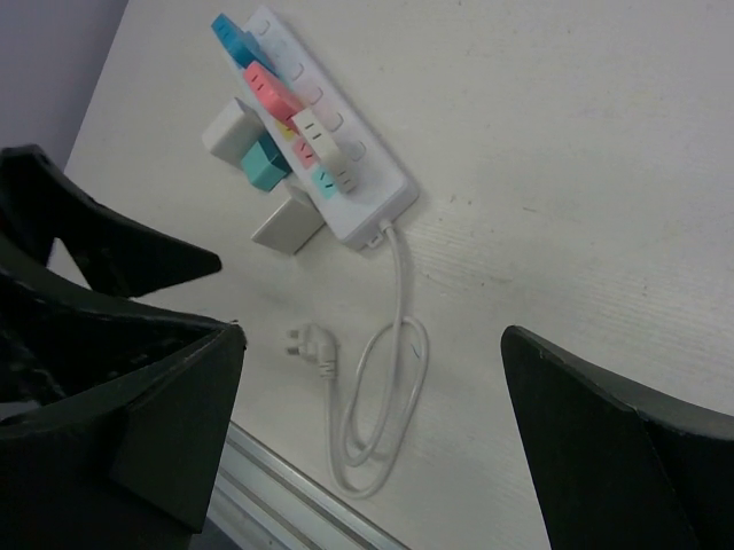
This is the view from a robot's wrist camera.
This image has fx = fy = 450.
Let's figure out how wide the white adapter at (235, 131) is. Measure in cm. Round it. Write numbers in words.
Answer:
Four centimetres
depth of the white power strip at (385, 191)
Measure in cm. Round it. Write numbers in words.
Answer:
Thirty-seven centimetres
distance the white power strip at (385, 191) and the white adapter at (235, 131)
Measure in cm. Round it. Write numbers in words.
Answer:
Eighteen centimetres
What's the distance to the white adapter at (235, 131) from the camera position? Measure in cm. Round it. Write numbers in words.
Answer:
Forty-five centimetres
